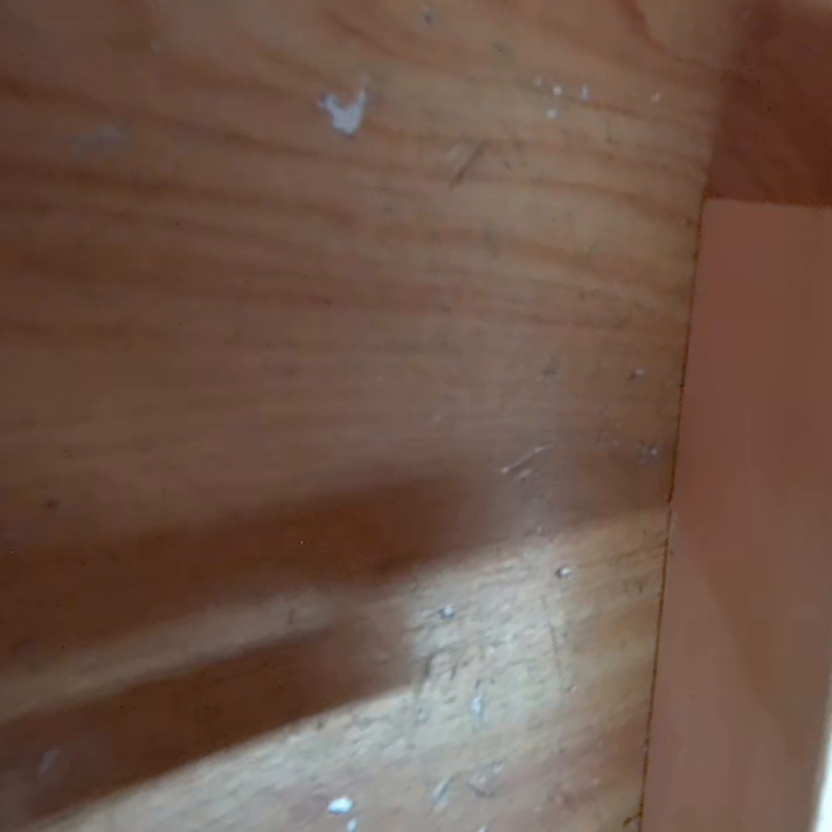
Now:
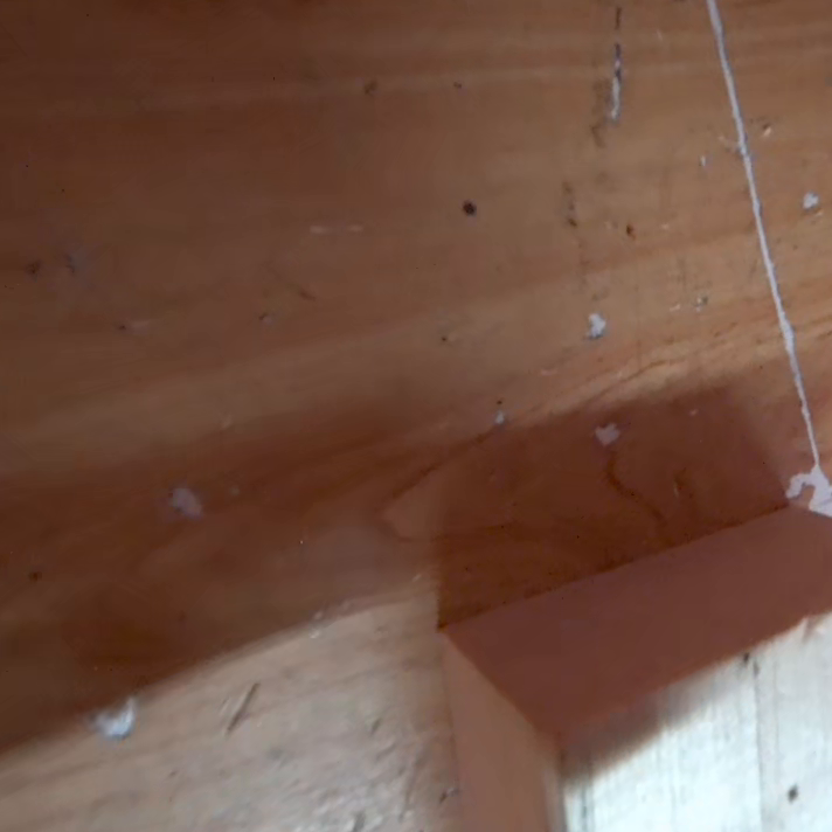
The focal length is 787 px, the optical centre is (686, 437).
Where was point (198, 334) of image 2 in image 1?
out of view
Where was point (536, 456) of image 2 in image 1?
[788, 13]
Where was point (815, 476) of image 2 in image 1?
out of view
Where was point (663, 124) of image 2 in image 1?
out of view
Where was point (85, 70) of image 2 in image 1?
out of view
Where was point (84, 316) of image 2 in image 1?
out of view
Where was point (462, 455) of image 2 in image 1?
out of view
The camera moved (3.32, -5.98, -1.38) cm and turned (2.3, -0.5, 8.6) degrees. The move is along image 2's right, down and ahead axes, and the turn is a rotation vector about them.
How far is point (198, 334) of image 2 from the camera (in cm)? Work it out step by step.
In image 1: out of view, so can't triangulate
Estimated depth ≈ 10.3 cm
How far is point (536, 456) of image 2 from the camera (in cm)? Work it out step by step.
In image 1: (788, 13)
Lens distortion: small, but non-square pixels can throw off triangulation
Estimated depth ≈ 13.4 cm
